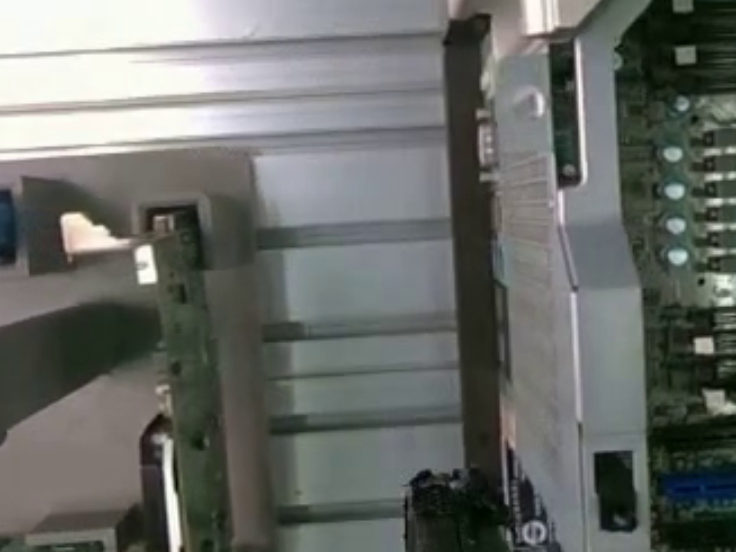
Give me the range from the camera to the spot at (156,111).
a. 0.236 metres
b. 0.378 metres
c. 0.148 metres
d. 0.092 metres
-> b
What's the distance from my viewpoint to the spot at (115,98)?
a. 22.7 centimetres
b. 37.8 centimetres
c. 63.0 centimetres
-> b
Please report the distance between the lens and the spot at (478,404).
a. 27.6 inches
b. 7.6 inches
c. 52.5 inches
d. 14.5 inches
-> d
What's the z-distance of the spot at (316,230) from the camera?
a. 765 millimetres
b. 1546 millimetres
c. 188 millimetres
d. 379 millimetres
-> d
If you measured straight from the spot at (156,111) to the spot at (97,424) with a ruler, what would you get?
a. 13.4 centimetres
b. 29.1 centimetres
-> a
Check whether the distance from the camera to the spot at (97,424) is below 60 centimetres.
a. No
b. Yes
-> b
